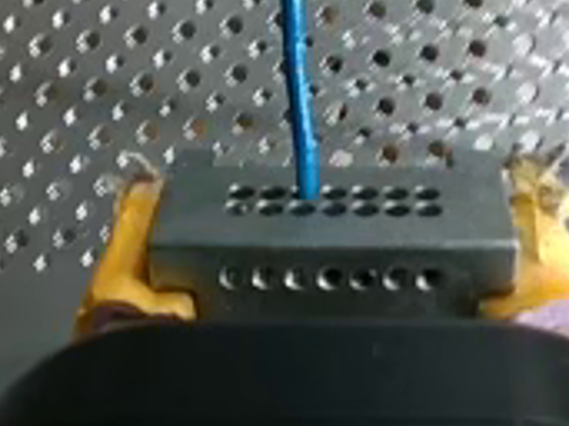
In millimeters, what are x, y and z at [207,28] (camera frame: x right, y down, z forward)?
(-32, -77, 412)

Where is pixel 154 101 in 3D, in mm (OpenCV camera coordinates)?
(-54, -47, 418)

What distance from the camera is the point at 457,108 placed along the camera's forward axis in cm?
41.1

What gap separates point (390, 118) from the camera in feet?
1.35

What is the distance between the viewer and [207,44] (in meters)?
0.41

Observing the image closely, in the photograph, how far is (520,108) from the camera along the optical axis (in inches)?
16.12

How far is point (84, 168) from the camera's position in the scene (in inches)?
16.76

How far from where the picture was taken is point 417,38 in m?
0.41

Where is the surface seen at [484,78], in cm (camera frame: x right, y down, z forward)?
(8.3, -5.6, 40.8)

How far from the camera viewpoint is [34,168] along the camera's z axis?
42.8 centimetres

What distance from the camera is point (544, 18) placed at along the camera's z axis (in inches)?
15.88

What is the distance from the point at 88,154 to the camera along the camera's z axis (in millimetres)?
423
